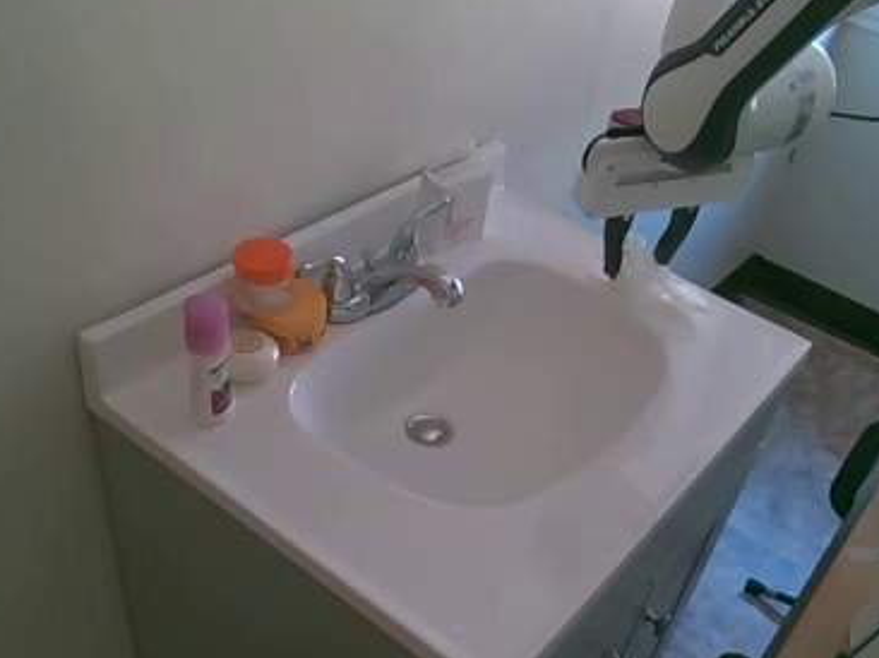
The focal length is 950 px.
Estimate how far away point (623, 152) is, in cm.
93.9
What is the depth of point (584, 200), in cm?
96.7
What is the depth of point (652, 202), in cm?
99.8
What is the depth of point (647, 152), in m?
0.947
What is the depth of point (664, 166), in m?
0.966
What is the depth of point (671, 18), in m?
0.870
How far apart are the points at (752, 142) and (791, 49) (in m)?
0.110
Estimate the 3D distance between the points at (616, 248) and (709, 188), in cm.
11.6
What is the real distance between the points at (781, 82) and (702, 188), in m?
0.220
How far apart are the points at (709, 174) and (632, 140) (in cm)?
10.7
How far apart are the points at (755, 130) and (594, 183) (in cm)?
19.3
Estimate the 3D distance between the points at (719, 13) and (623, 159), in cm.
16.0
